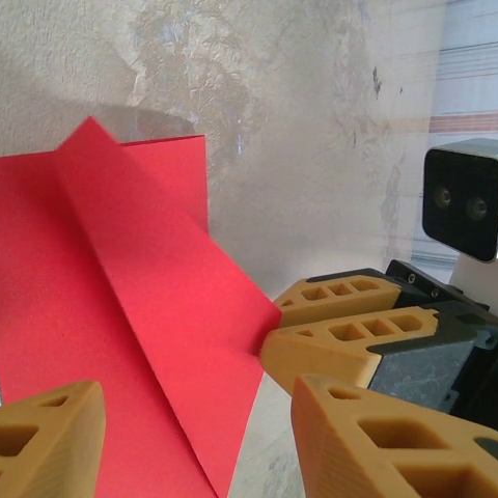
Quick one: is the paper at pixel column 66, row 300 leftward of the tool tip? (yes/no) yes
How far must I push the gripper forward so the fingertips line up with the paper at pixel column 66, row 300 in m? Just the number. 0.034
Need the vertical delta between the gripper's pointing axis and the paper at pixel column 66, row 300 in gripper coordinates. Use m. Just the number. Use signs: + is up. 0.003
